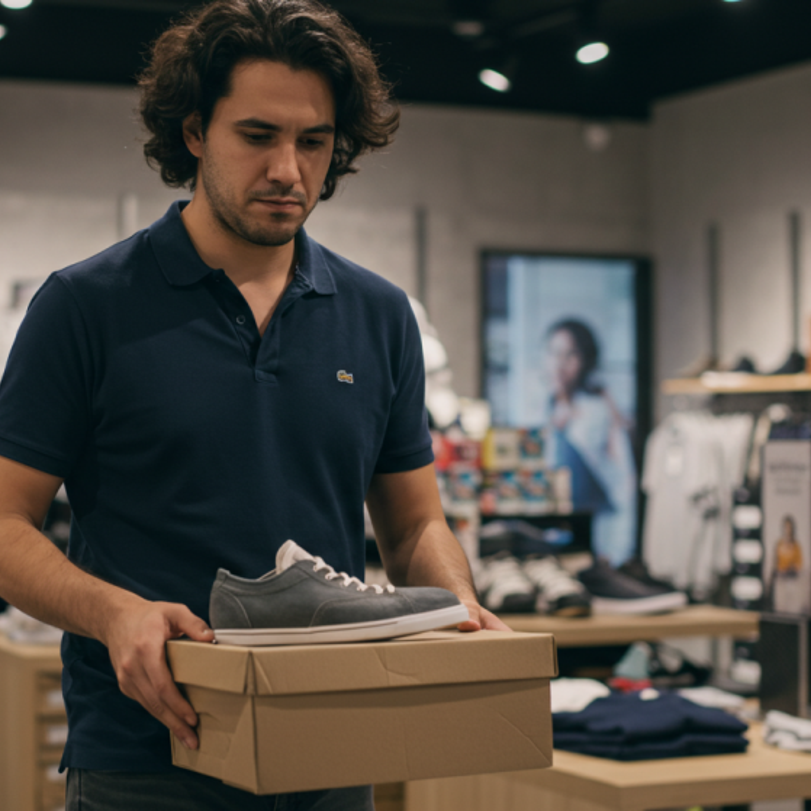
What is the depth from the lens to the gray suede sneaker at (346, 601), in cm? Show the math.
Opposite edges: (208, 609), (468, 609)
Physical size across the view ~ 23.8 cm
Apparent size = 468 - 208 = 260 px
Focal length ~ 1430 px
Depth = focal length * physical size / apparent size = 1430 * 23.8 / 260 = 130.9 cm
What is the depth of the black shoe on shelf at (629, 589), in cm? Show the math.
Opposite edges: (580, 572), (676, 609)
Physical size across the view ~ 33.5 cm
Apparent size = sqrt((676 - 580)**2 + (609 - 572)**2) = 103 px
Depth = focal length * physical size / apparent size = 1430 * 33.5 / 103 = 465.1 cm
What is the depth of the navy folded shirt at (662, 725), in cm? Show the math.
Opposite edges: (552, 727), (747, 727)
Physical size across the view ~ 38.9 cm
Apparent size = 747 - 552 = 195 px
Depth = focal length * physical size / apparent size = 1430 * 38.9 / 195 = 285.3 cm
